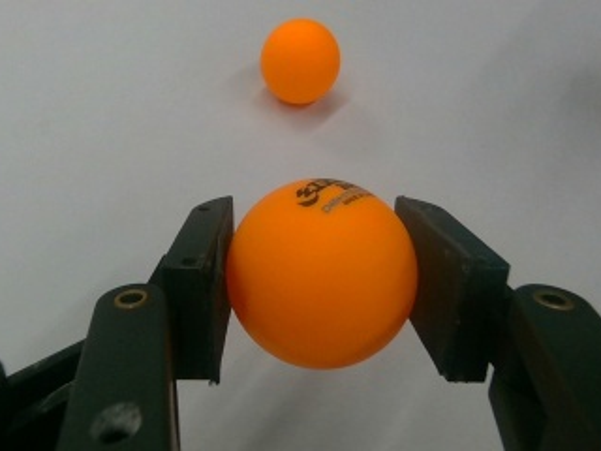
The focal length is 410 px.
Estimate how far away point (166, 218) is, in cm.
17.4
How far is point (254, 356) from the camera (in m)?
0.14
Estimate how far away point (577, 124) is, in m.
0.22
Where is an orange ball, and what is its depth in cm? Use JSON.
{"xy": [301, 59], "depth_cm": 19.2}
